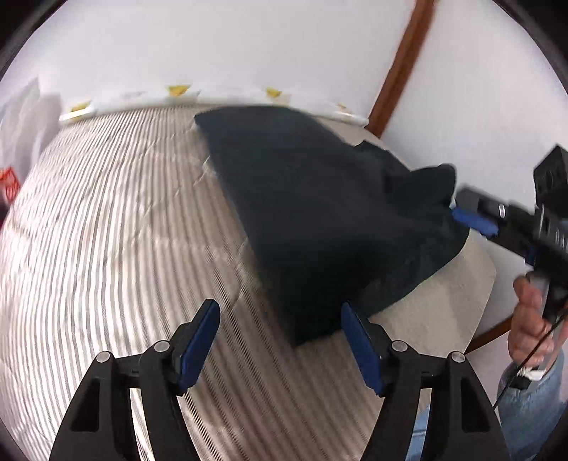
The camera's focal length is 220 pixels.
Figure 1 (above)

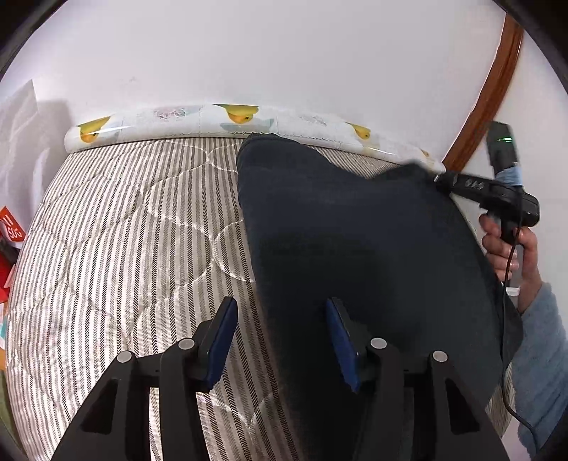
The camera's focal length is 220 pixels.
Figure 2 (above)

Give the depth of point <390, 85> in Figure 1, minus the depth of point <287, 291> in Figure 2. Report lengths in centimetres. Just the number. 43
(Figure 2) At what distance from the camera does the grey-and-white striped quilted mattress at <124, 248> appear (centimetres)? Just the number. 16
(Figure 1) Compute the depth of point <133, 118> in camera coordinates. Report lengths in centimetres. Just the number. 31
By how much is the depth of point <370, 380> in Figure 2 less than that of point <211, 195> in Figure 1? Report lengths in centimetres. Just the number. 17
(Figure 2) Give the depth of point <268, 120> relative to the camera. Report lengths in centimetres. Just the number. 30
